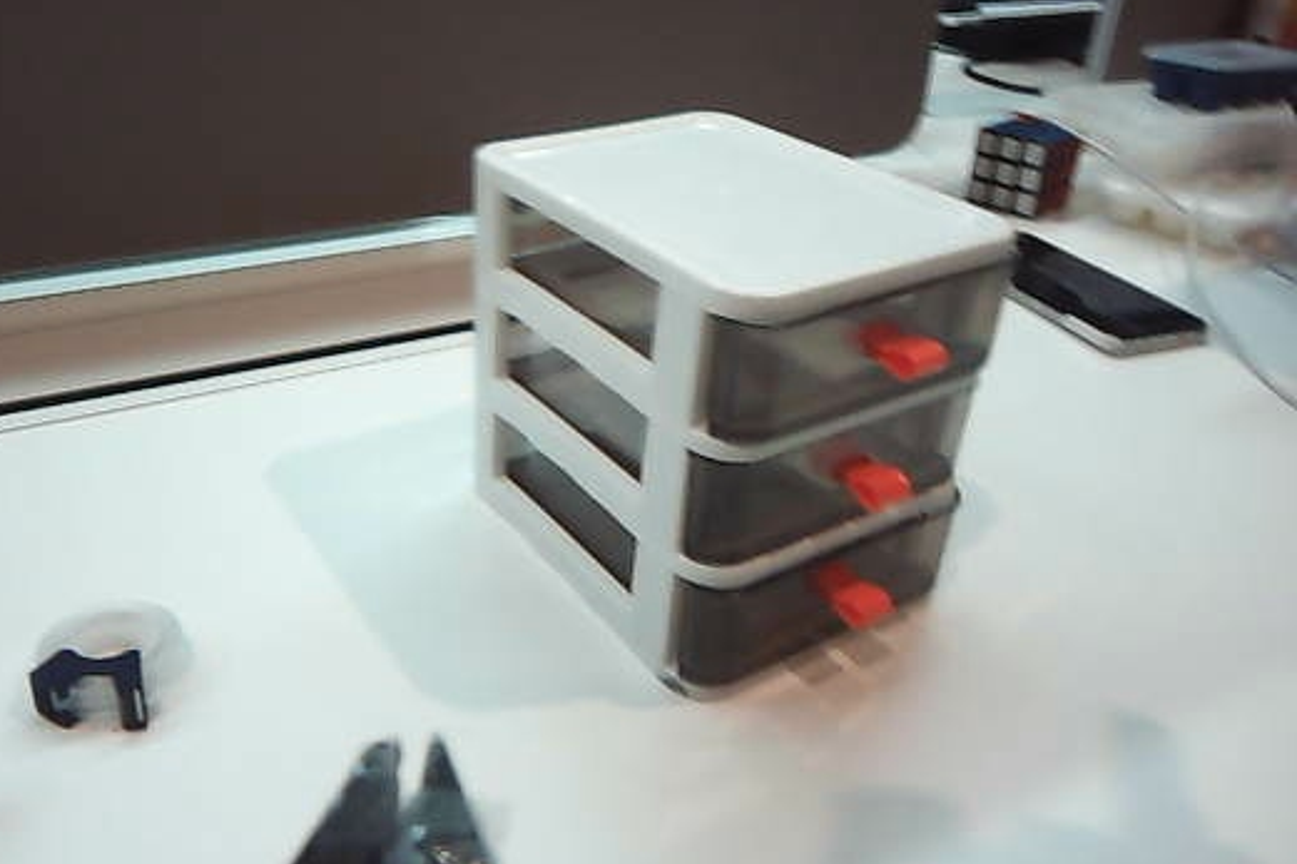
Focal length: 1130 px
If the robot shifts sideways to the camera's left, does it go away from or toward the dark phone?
away from
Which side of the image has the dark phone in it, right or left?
right
